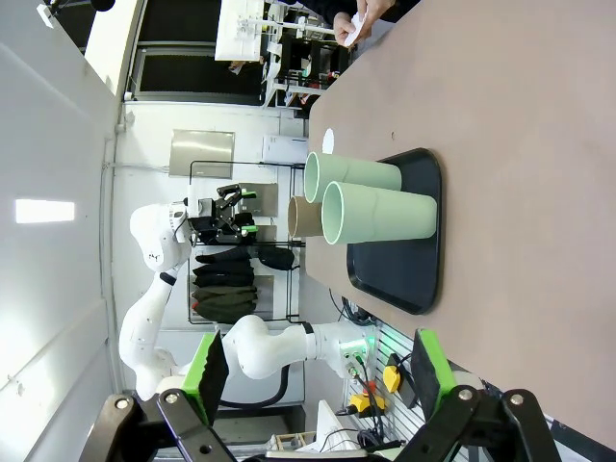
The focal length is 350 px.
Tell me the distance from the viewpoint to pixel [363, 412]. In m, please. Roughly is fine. 0.9 metres or so.
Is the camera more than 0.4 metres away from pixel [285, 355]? yes
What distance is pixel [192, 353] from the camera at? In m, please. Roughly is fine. It's about 4.1 metres away.
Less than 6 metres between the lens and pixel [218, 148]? yes
